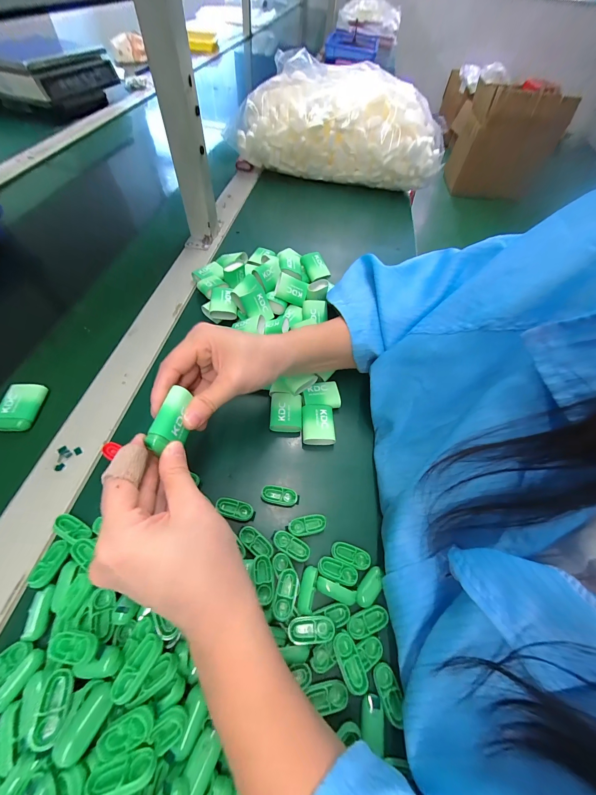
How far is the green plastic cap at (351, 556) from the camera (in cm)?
25.5
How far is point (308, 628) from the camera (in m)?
0.212
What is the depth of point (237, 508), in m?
0.263
